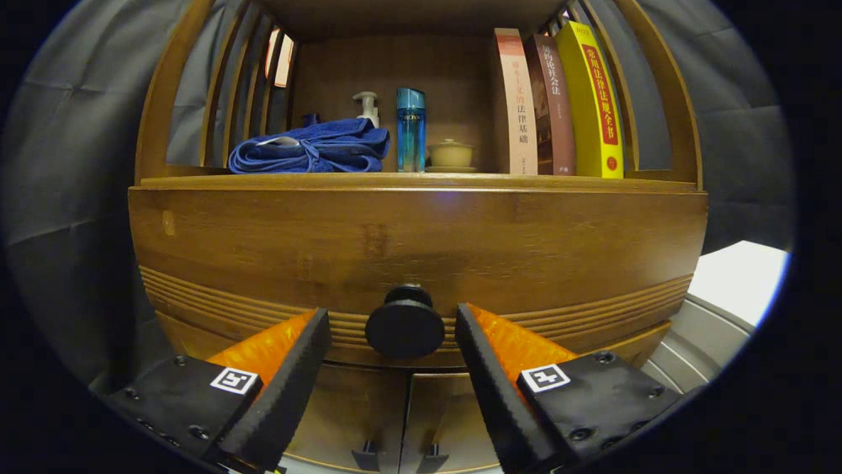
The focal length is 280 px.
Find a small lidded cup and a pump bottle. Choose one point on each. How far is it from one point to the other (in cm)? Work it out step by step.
Small lidded cup: at (449, 154), depth ~ 49.7 cm
Pump bottle: at (368, 108), depth ~ 54.2 cm
Gap in the image plane ~ 19.8 cm
Depth gap = 54.2 - 49.7 = 4.5 cm
Straight-line distance = sqrt(gap in the image plane**2 + depth gap**2) = sqrt(19.8**2 + 4.5**2) = 20.3 cm
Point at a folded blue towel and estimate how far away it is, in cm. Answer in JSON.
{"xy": [312, 148], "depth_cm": 31.2}
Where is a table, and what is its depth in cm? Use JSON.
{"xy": [417, 181], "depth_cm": 17.7}
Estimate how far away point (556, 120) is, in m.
0.368
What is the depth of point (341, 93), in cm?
58.1
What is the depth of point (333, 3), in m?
0.432
